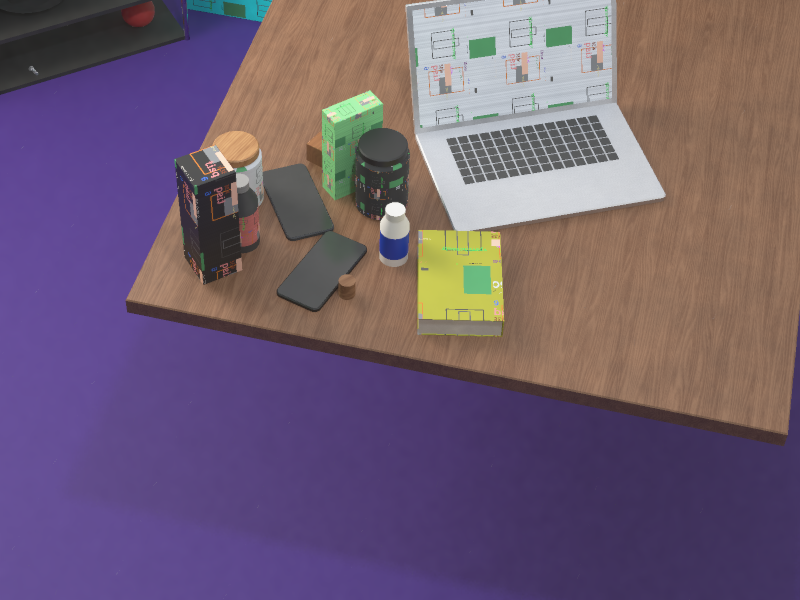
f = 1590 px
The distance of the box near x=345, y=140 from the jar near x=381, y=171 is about 0.08 m.
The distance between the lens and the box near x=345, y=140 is 2.45 m.
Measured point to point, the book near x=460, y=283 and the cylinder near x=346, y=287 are 0.17 m apart.
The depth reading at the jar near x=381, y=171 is 2.42 m.
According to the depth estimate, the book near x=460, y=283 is 2.37 m from the camera.
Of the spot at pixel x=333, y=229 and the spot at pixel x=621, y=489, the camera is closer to the spot at pixel x=333, y=229.
